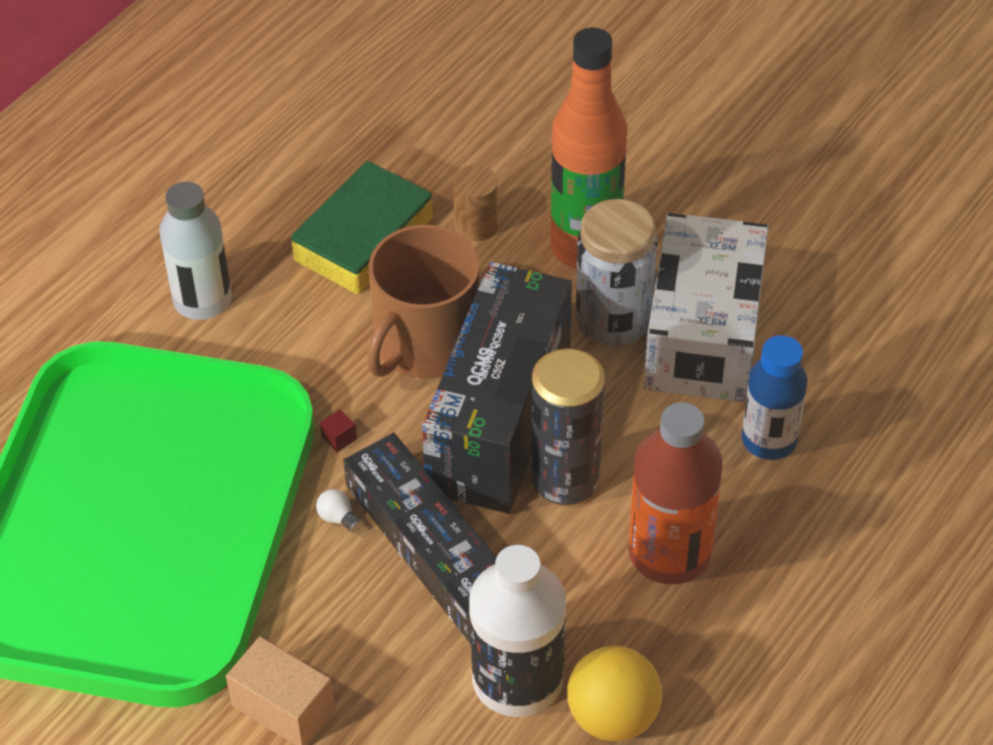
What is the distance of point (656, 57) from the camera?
1.989m

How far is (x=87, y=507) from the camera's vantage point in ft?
5.510

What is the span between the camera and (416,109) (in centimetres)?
195.1

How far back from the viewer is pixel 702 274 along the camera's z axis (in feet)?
5.687

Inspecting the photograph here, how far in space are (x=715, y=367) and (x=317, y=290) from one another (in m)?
0.344

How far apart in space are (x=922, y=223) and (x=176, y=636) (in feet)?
2.377

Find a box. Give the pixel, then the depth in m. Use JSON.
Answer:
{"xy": [495, 386], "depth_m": 1.640}

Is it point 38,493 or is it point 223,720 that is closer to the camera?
point 223,720

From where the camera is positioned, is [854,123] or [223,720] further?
[854,123]

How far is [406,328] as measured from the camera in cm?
171.3

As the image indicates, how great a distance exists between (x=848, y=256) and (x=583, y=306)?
245mm

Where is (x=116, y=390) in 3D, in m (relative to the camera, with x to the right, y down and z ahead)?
(-0.304, 0.014, 1.751)

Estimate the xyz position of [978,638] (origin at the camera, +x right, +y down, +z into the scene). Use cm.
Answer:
(35.4, 19.5, 160.3)

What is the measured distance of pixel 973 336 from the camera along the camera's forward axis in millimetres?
1782

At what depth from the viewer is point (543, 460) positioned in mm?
1641

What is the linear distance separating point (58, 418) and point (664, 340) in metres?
0.484

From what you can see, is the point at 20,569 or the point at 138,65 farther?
the point at 138,65

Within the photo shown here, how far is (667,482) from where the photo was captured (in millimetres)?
1544
